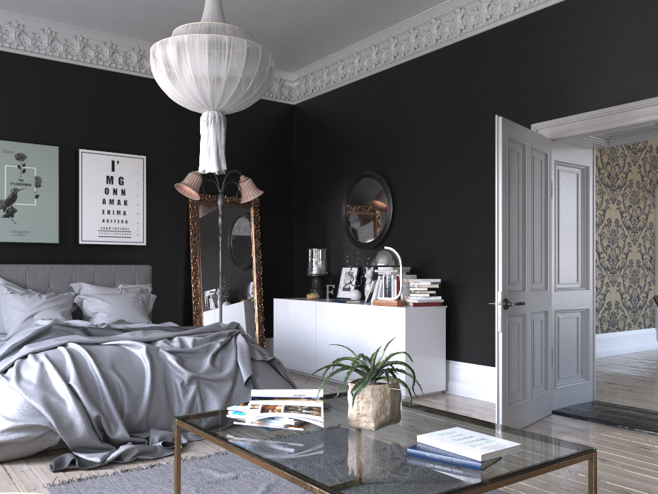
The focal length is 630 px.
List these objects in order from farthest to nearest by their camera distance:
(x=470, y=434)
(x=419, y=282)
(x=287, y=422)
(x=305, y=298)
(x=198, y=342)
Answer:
(x=305, y=298), (x=419, y=282), (x=198, y=342), (x=287, y=422), (x=470, y=434)

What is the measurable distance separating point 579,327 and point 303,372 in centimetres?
312

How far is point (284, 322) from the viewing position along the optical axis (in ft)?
25.1

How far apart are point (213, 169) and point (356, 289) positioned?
3454 millimetres

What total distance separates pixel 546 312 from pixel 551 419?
0.89 meters

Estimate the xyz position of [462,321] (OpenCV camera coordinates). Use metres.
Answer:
(1.33, 0.74, 6.21)

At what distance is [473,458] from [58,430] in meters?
2.96

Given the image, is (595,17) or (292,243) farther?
(292,243)

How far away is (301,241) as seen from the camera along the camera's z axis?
8.56 meters

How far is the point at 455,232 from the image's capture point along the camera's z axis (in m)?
6.32

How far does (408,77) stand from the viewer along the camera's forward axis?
22.8 ft

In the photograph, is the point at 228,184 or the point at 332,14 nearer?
the point at 332,14

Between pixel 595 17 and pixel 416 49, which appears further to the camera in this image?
pixel 416 49

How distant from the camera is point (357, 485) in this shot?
1.94 m

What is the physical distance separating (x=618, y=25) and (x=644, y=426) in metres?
3.15

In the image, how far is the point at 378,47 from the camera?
23.8ft

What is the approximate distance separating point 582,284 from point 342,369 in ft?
13.0

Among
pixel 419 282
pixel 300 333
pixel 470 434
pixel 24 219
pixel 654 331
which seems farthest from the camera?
pixel 654 331

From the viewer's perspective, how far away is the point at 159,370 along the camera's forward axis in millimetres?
4688

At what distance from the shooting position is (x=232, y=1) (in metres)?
6.35

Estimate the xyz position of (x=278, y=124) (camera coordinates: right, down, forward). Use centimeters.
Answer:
(-69, -166, 861)

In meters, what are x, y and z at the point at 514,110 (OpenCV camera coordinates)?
(1.69, -1.24, 5.78)

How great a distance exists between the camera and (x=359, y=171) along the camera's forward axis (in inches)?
299
